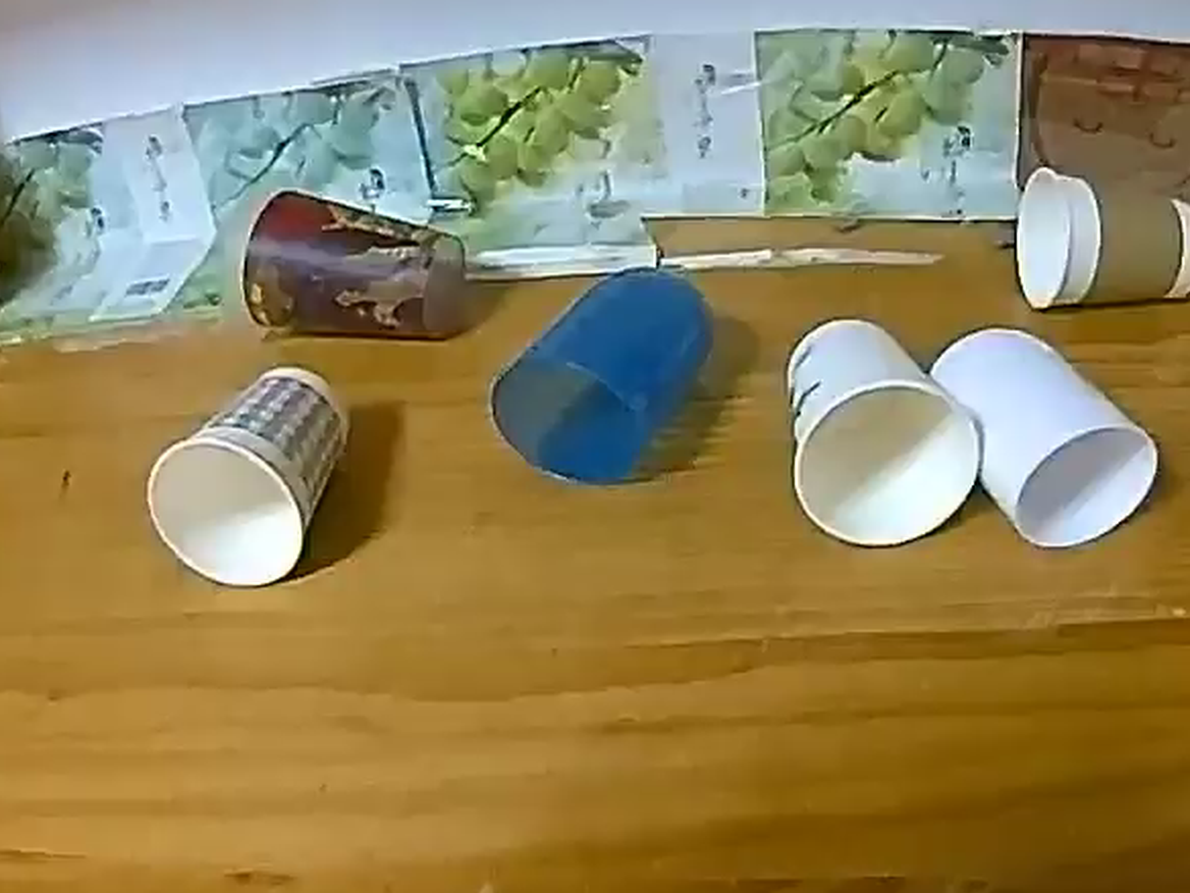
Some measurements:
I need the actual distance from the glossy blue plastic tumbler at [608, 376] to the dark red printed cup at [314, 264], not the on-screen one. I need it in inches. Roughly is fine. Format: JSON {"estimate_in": 8}
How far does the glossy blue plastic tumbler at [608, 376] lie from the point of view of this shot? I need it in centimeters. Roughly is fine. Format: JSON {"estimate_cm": 51}
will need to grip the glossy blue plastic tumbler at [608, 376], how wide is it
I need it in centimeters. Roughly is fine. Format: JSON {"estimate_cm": 7}
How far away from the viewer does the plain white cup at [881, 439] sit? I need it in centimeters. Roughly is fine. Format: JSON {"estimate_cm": 48}
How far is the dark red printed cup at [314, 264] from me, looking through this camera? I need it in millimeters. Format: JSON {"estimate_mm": 608}
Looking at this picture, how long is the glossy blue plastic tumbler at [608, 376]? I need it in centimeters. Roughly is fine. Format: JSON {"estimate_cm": 11}
